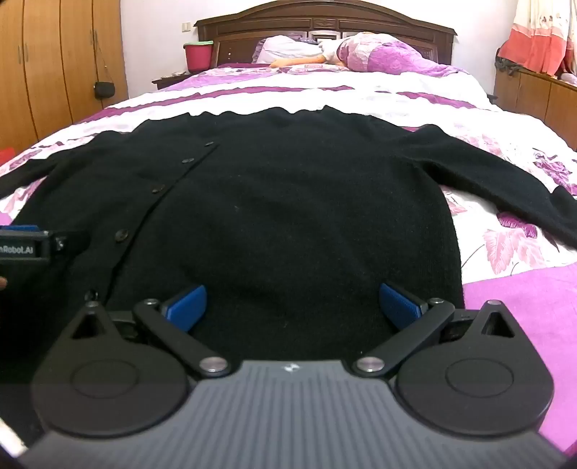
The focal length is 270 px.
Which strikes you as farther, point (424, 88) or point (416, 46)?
point (416, 46)

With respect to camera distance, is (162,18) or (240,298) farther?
(162,18)

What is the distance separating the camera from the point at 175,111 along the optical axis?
46.0 cm

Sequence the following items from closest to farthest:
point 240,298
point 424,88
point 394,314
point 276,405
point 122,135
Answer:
point 276,405, point 394,314, point 240,298, point 122,135, point 424,88

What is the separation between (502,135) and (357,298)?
434 millimetres

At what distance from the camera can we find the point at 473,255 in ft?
0.467

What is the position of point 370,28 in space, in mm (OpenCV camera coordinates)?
(596, -1489, 1603)

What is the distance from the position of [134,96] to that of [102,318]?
2.954 metres

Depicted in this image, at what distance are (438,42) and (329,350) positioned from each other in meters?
2.349

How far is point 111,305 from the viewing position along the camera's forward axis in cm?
11.6

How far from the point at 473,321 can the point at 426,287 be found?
0.215ft

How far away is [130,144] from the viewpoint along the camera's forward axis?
31.5 centimetres

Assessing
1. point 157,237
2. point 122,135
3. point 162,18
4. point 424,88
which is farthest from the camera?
point 162,18

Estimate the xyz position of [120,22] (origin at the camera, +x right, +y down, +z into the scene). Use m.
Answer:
(-1.715, -1.989, 1.676)

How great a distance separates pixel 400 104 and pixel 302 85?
0.332 metres

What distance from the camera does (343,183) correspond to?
0.204 meters

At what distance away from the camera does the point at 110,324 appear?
0.064 meters

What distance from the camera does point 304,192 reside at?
19.2 centimetres

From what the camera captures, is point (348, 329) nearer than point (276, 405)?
No

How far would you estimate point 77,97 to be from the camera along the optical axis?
1.516m

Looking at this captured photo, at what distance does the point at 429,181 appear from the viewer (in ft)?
0.647

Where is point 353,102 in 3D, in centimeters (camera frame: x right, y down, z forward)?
(10.5, -20.5, 42.0)

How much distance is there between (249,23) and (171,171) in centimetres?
213.1
